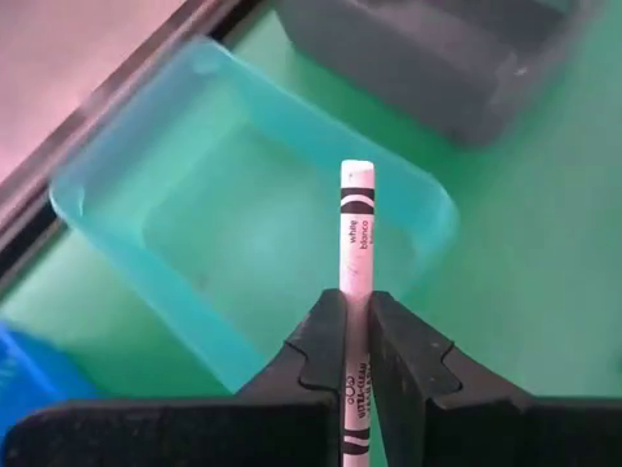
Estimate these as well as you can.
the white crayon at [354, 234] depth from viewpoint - 10 cm
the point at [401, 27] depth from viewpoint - 20 cm
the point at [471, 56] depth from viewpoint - 28 cm
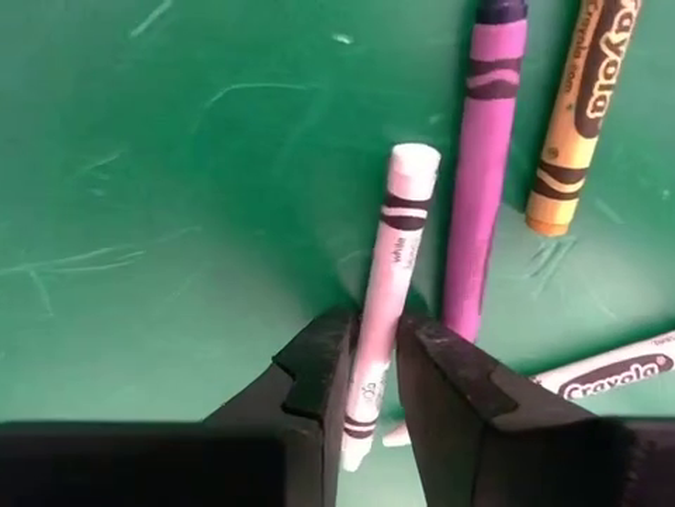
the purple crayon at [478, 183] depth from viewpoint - 9 cm
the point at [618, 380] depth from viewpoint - 12 cm
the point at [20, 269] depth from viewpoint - 10 cm
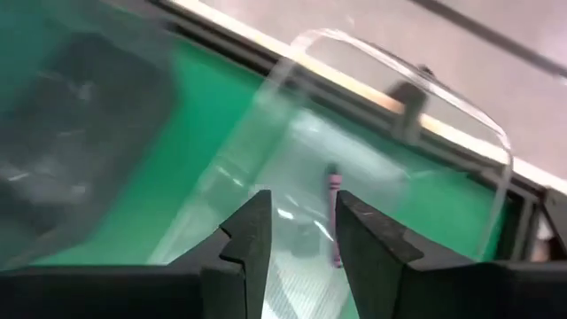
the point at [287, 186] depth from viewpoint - 27 cm
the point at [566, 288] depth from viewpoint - 4 cm
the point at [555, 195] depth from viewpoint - 28 cm
